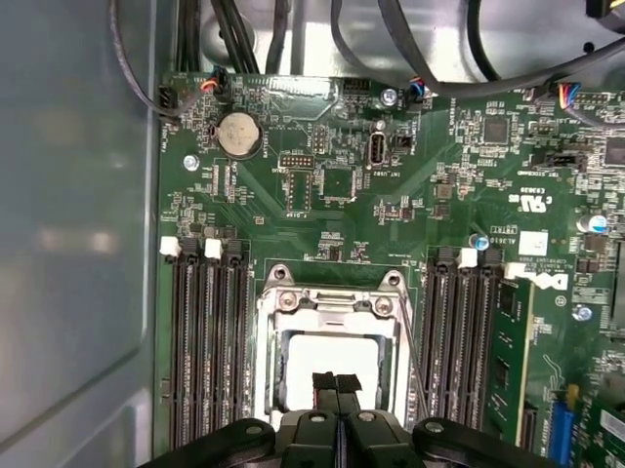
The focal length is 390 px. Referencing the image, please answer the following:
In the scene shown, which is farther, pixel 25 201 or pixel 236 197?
pixel 236 197

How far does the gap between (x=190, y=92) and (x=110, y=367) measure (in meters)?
0.131

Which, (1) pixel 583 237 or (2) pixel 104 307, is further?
(1) pixel 583 237

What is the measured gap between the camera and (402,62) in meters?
0.195

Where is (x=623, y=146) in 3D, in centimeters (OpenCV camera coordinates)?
(14.8, -4.4, 18.1)

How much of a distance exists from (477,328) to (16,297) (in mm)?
183

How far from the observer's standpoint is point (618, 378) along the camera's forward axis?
6.26 inches

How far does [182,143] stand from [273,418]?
14.3 cm

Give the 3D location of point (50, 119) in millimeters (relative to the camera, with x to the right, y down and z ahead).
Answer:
(-82, -37, 119)

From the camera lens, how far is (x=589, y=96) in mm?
181

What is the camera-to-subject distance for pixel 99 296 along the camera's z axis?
15.0cm

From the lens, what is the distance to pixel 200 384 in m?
0.193

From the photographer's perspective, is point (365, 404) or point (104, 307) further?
point (365, 404)

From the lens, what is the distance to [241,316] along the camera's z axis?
0.628 ft

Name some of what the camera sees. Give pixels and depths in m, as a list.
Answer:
- cpu cover [332, 303]: 0.186 m

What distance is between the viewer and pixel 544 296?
0.616 feet

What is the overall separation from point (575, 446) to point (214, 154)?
8.61 inches

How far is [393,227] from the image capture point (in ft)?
0.618
